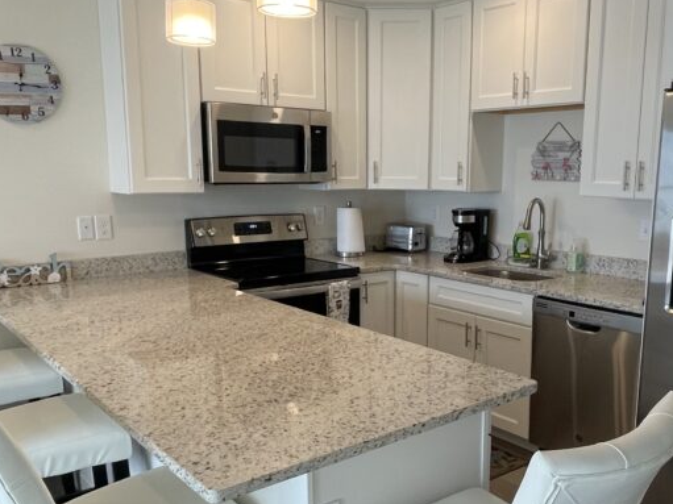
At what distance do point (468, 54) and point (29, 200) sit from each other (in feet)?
7.89

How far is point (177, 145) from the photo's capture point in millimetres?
3440

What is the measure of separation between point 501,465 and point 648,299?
125 centimetres

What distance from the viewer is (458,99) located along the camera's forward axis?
378cm

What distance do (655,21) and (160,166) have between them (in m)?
2.42

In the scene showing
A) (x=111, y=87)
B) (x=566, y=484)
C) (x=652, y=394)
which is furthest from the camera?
(x=111, y=87)

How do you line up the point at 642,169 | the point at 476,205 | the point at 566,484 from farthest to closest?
the point at 476,205 > the point at 642,169 > the point at 566,484

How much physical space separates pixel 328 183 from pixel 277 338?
1.95 m

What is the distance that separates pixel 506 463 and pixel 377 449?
6.57ft

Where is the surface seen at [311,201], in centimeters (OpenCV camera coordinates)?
(-13, -31, 429)

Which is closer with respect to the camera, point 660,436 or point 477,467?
point 660,436

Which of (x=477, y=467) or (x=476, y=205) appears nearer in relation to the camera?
(x=477, y=467)

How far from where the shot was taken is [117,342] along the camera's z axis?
2.19m

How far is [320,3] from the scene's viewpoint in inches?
150

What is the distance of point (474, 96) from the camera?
369 cm

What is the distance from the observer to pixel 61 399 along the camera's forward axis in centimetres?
234

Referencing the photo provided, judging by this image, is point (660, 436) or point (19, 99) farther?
point (19, 99)

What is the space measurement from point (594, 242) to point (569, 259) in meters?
0.17

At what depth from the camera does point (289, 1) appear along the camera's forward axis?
1750 mm

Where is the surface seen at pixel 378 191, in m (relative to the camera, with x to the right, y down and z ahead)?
(0.32, -0.41, 4.54)

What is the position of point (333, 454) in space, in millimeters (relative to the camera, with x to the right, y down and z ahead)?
(1, 404, 1281)

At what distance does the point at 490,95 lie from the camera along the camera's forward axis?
360cm

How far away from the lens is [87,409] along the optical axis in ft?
7.22
